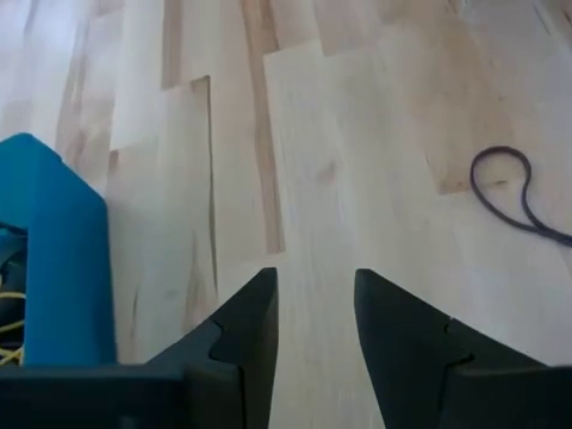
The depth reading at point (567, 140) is 197 mm.
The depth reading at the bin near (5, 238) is 257 mm.
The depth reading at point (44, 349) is 174 mm.
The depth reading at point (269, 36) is 293 mm.
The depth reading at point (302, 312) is 204 mm.
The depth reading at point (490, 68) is 227 mm.
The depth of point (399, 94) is 239 mm.
